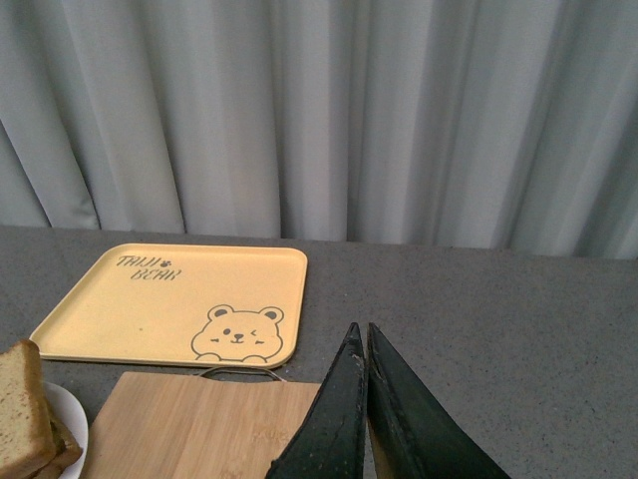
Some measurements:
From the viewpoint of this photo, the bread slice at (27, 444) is 10.9 in away.
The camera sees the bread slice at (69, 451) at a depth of 12.0 in.
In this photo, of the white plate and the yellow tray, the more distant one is the yellow tray.
